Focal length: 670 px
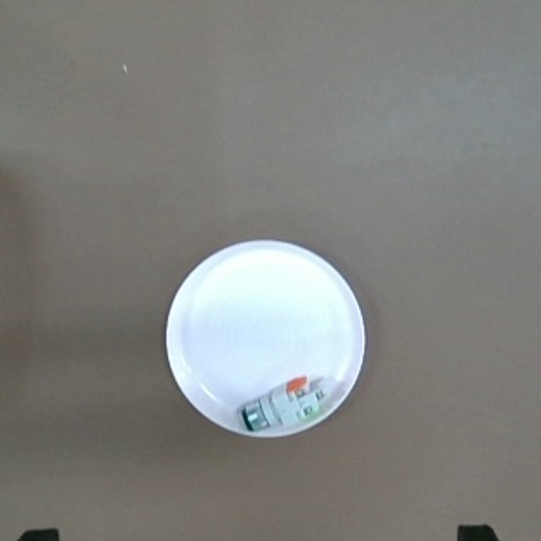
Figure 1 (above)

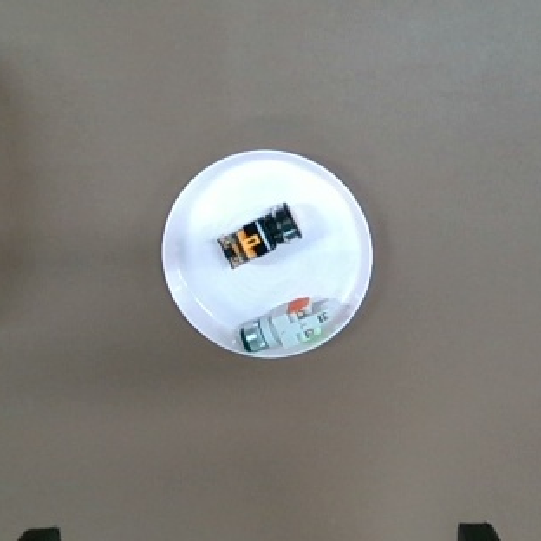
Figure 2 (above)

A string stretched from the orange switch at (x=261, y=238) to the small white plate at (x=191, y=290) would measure 89 millimeters.
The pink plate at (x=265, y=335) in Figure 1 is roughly 185 millimeters across.
